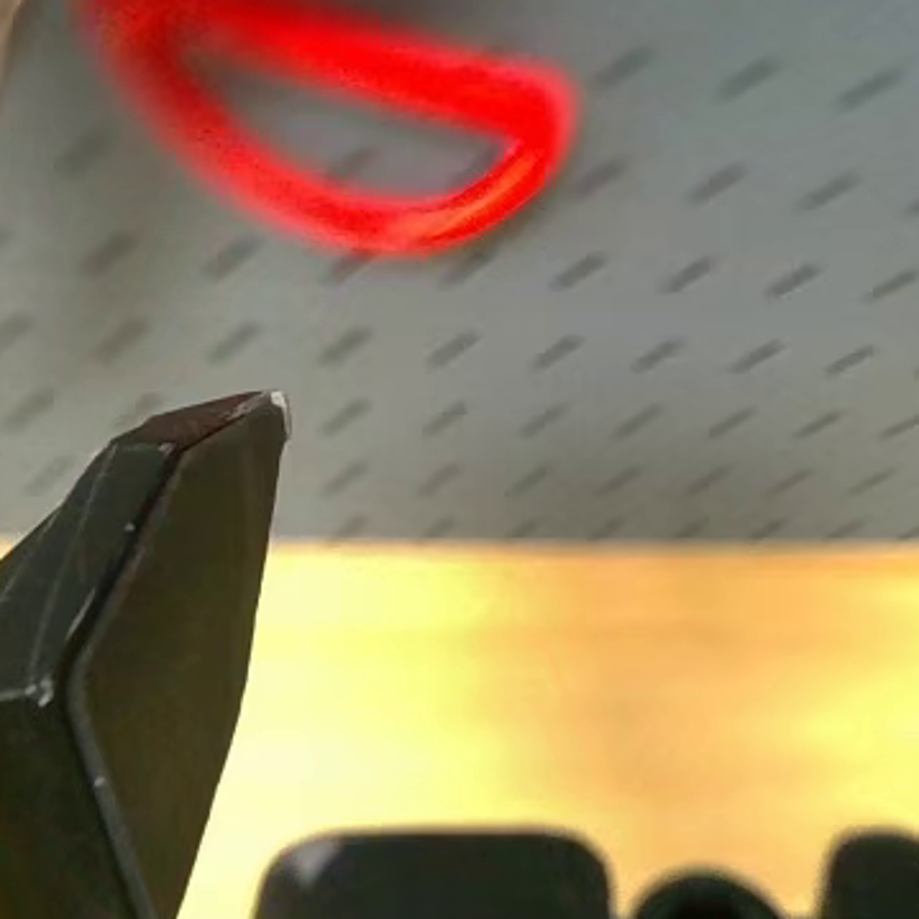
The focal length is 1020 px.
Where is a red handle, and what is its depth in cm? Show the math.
Pixel: (162, 1)
Edges: (93, 37), (539, 190)
Span in the image = sqrt((539 - 93)^2 + (190 - 37)^2) = 472 px
Real span: about 8.1 cm
Depth = focal length * real span / span in the image = 1020 * 8.1 / 472 = 17.5 cm
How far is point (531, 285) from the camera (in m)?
0.218
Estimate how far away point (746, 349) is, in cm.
24.0
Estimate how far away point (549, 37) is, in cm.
17.9
